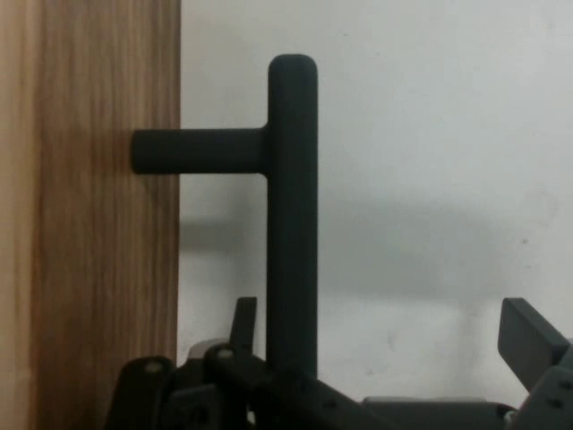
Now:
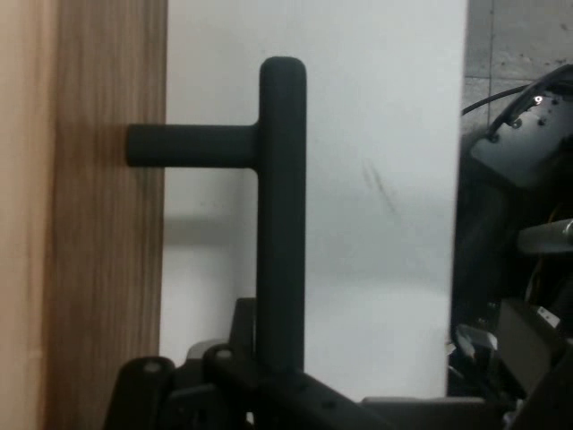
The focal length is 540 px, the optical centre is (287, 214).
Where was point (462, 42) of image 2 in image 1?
out of view
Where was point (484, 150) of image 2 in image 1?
out of view
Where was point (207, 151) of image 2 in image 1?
moved
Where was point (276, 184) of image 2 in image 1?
moved
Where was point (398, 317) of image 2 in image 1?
out of view
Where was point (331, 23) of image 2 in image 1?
out of view
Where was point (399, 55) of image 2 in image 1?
out of view
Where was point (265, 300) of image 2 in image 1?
moved
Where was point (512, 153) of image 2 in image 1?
out of view
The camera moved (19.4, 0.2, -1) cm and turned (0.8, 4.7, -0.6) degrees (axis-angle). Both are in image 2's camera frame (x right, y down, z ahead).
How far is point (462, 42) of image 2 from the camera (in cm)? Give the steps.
In image 1: out of view, so can't triangulate
Estimated depth ≈ 24.5 cm
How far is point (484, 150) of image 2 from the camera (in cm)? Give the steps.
In image 1: out of view, so can't triangulate
Estimated depth ≈ 68.0 cm
